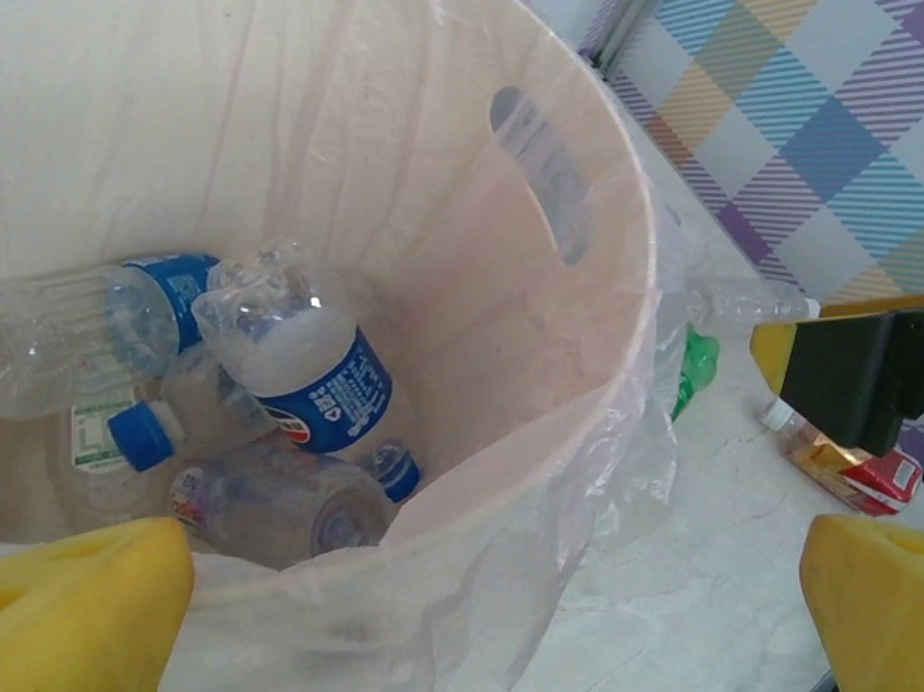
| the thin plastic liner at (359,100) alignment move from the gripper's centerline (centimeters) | 6.4 to the left and 3.8 up |
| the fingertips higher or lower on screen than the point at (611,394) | lower |
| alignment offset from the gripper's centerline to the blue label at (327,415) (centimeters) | 7.2 to the left and 8.3 down |
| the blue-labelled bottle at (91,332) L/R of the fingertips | left |
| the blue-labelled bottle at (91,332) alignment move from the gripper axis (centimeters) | 19.1 to the left and 6.0 down |
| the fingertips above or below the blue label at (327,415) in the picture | below |
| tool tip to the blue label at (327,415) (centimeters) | 19.1 |
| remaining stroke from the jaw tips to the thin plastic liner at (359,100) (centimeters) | 24.7 |
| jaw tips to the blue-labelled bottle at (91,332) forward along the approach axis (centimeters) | 19.1 |
